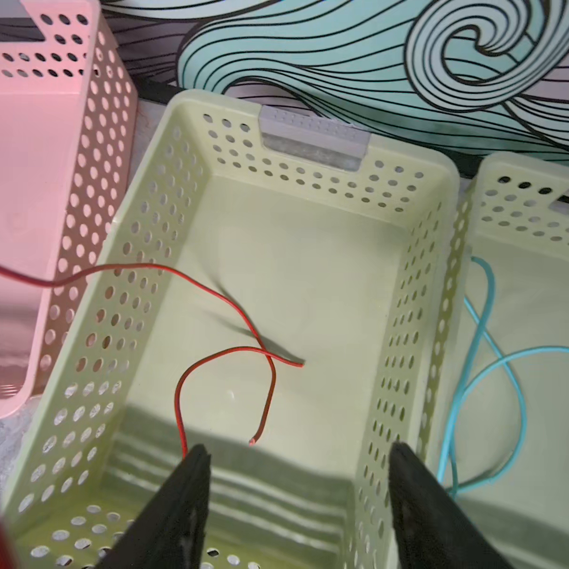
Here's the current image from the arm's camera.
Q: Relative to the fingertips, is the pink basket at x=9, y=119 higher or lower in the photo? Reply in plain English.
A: The pink basket at x=9, y=119 is higher in the photo.
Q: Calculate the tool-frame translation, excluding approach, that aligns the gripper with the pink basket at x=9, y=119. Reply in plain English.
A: The in-plane displacement from the gripper axis to the pink basket at x=9, y=119 amounts to 283 mm left and 78 mm up.
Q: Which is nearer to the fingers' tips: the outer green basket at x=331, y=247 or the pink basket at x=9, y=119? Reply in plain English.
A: Checking the outer green basket at x=331, y=247 against the pink basket at x=9, y=119, the one nearer my gripper is the outer green basket.
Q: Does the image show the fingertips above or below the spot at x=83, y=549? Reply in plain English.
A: The fingertips appear above the spot at x=83, y=549 in the image.
